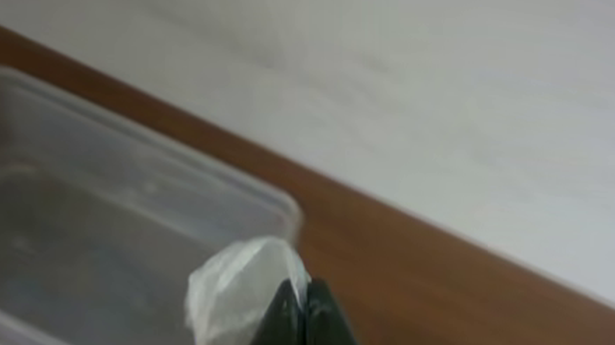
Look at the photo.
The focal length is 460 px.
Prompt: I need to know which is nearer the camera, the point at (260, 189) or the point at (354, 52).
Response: the point at (260, 189)

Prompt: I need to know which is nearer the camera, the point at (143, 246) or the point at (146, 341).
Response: the point at (146, 341)

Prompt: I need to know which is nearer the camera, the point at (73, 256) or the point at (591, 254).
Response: the point at (73, 256)

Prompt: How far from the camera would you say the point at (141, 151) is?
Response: 42.8cm

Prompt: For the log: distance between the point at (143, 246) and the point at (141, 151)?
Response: 9.3cm

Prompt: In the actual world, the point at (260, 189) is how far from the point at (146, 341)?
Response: 15.7cm

